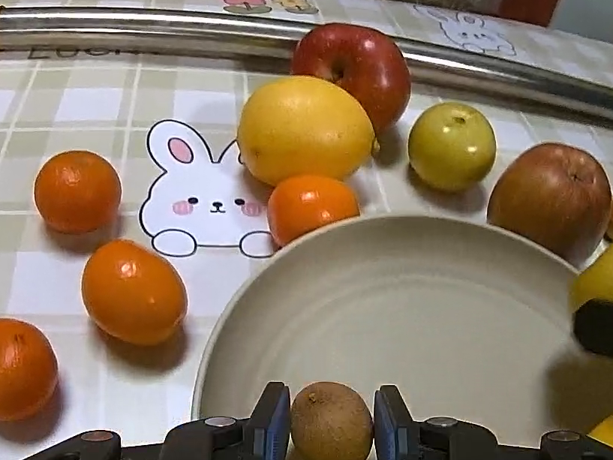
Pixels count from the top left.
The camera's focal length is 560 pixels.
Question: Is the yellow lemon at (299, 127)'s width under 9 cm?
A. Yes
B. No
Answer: A. Yes

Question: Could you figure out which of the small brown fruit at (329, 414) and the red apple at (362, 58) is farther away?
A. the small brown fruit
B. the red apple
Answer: B. the red apple

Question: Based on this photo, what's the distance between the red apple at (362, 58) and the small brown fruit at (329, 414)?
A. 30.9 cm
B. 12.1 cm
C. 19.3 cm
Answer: C. 19.3 cm

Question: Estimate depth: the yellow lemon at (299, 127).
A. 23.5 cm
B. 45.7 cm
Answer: A. 23.5 cm

